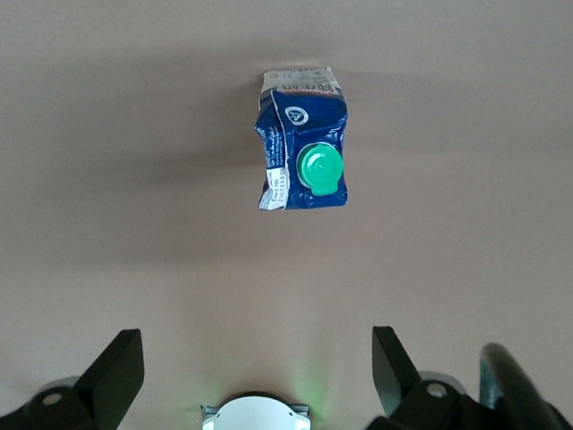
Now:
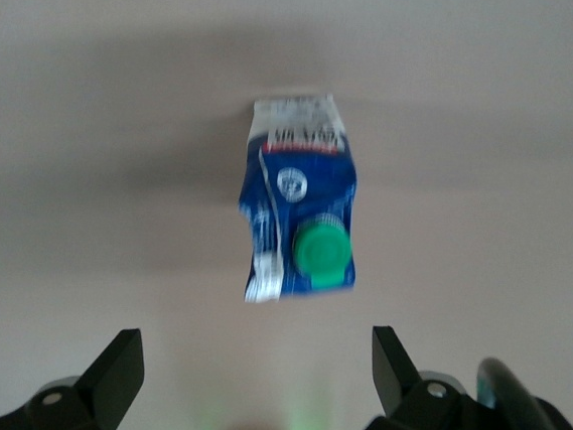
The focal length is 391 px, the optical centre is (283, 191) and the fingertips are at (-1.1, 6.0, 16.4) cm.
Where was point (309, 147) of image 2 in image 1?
[310, 91]
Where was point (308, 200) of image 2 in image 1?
[309, 125]
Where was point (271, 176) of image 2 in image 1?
[280, 108]
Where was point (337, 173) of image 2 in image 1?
[332, 108]
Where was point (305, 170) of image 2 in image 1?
[307, 108]
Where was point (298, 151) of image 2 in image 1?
[301, 93]
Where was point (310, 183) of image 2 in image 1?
[311, 114]
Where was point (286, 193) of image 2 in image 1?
[292, 119]
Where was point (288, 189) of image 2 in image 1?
[293, 118]
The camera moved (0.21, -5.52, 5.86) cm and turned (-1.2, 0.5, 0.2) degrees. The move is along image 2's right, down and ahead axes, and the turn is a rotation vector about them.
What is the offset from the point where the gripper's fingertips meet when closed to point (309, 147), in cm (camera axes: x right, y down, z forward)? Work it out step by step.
Match in image 1: (310, 91)
Lens distortion: small
Corrected for the turn = (310, 91) rotated by (1.2, -0.5, -0.2) degrees = (306, 82)
Shift in y = 82 - 147 = -65 px
Pixels from centre = 82 - 191 = -109 px
Depth = (focal length · move down - pixels from centre · move ahead) / shift = (391 · (-5.52) - (-109) · 5.86) / (-65) = (-2158.32 - (-638.74)) / (-65) = -1519.58 / (-65) = 23.4 cm
Right of the camera = (x - centre x) · depth / focal length = (309 - 283) · 23.4 / 391 = 1.6 cm
Down from the camera = (y - centre y) · depth / focal length = (147 - 191) · 23.4 / 391 = -2.6 cm
Offset = (right, down, depth) - fingertips = (1.6, -2.6, 23.4) - (-1.1, 6.0, 16.4) = (2.7, -8.6, 7.0) cm
If I closed now, would that point be between the fingertips? no
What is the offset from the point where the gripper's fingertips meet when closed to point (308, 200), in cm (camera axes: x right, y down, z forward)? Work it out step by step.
Match in image 1: (309, 125)
Lens distortion: small
Corrected for the turn = (309, 125) rotated by (1.2, -0.5, -0.2) degrees = (305, 116)
Shift in y = 116 - 200 = -84 px
Pixels from centre = 116 - 191 = -75 px
Depth = (focal length · move down - pixels from centre · move ahead) / shift = (391 · (-5.52) - (-75) · 5.86) / (-84) = (-2158.32 - (-439.5)) / (-84) = -1718.82 / (-84) = 20.5 cm
Right of the camera = (x - centre x) · depth / focal length = (308 - 283) · 20.5 / 391 = 1.3 cm
Down from the camera = (y - centre y) · depth / focal length = (200 - 191) · 20.5 / 391 = 0.5 cm
Offset = (right, down, depth) - fingertips = (1.3, 0.5, 20.5) - (-1.1, 6.0, 16.4) = (2.4, -5.5, 4.1) cm
If I closed now, would that point be between the fingertips? no
